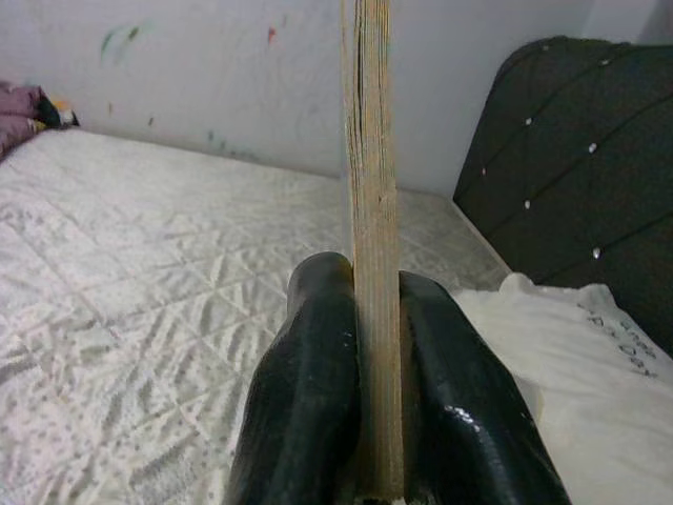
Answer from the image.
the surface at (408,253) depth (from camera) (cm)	107.3
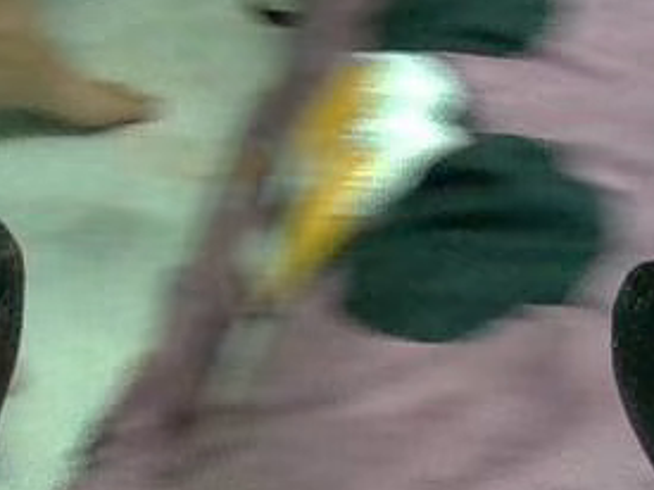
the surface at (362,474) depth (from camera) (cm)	27.3
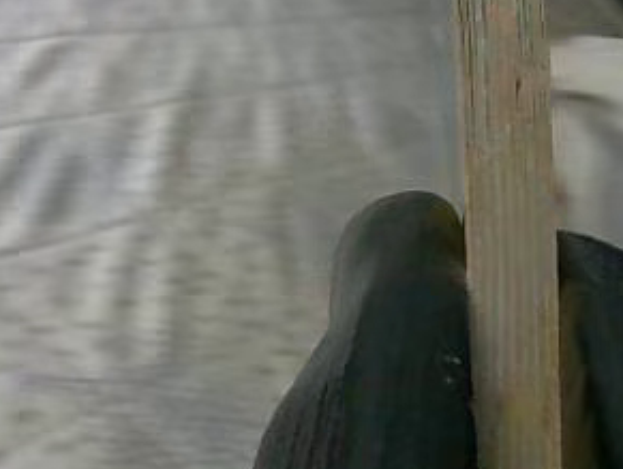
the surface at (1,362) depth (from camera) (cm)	37.5
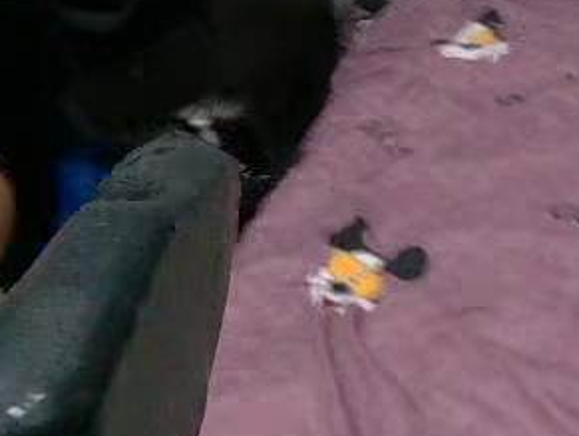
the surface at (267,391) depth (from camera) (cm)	65.9
